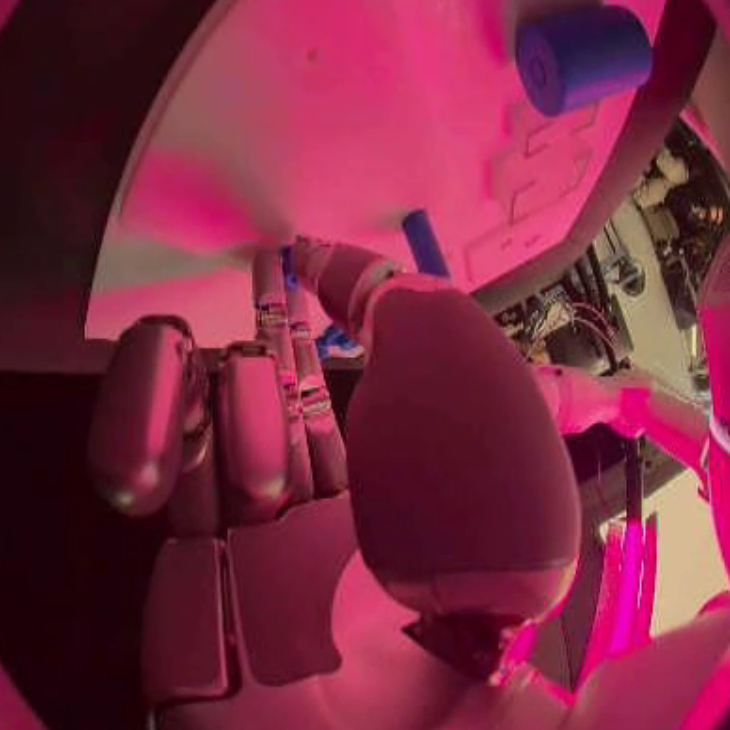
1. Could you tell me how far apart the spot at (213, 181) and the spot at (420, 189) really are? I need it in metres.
Approximately 0.110 m.
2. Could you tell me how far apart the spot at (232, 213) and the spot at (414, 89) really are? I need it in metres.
Approximately 0.090 m.
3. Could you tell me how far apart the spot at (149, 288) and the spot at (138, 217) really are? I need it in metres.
Approximately 0.050 m.
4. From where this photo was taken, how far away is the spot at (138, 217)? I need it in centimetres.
7.3 cm from the camera.
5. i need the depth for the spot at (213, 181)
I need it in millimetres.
Roughly 80 mm.
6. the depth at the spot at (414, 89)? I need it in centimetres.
The camera is 7.6 cm from the spot at (414, 89).
